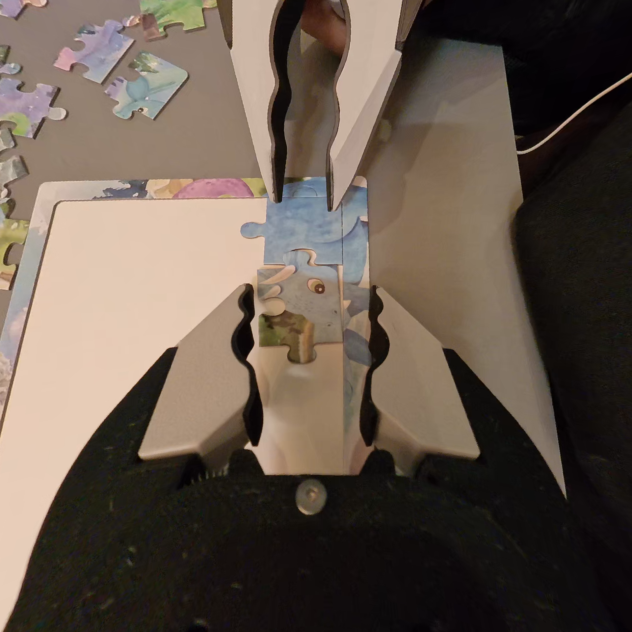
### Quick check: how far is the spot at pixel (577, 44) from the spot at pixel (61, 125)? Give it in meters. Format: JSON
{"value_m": 0.349}

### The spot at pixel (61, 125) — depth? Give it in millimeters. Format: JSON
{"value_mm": 188}

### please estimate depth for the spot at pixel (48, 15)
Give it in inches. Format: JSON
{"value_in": 8.3}

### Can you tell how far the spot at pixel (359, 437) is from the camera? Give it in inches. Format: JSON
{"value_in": 5.4}

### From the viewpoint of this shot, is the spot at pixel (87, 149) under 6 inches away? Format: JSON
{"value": false}

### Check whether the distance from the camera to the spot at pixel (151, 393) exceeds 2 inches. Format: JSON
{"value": true}

